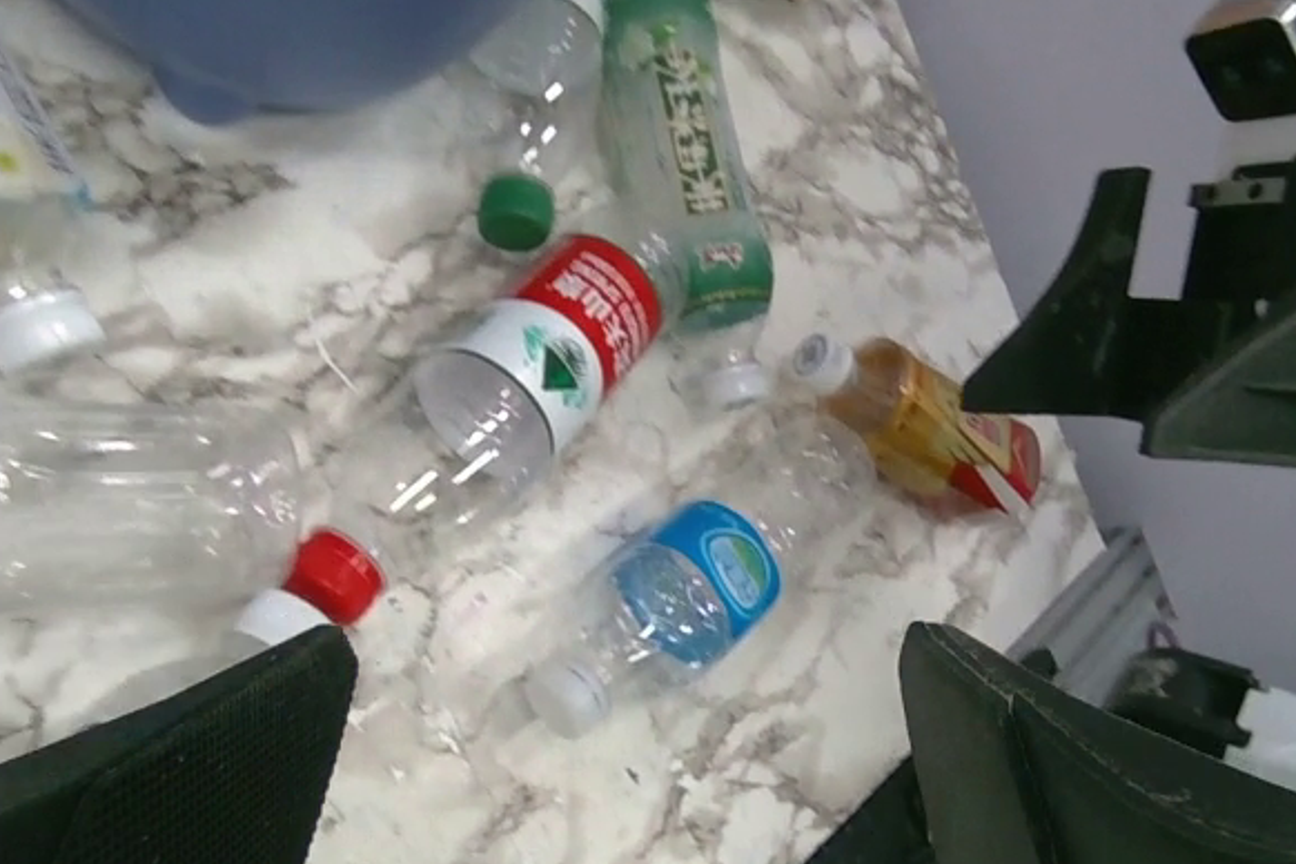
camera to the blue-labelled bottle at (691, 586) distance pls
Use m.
0.404 m.
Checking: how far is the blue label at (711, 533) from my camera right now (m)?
0.417 m.
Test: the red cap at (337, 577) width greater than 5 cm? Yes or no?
No.
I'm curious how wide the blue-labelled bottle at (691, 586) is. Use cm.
5.9 cm.
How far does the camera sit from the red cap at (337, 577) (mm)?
314 mm.
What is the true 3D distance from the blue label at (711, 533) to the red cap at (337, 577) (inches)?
6.4 in.
